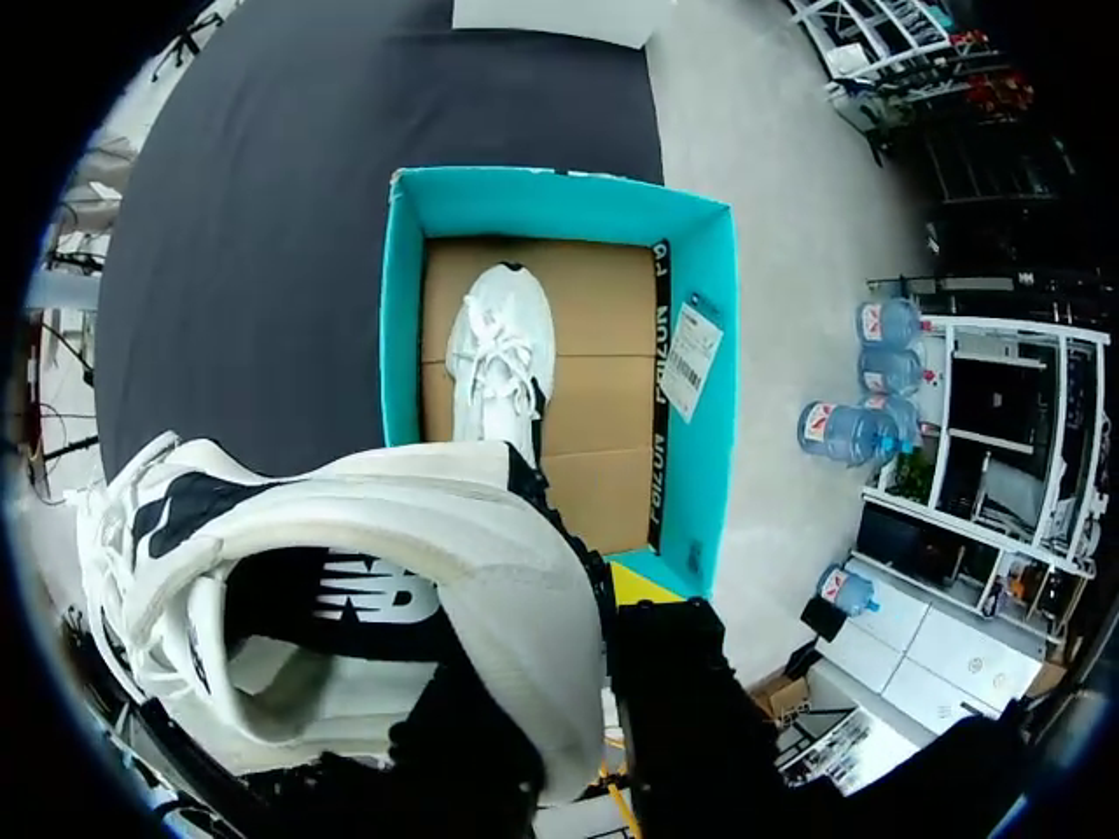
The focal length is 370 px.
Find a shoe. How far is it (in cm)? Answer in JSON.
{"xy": [502, 332], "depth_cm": 29.4}
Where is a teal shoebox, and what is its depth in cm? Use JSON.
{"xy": [451, 201], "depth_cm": 25.4}
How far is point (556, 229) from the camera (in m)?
0.346
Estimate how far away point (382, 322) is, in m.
0.205
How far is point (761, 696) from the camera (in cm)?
196.4
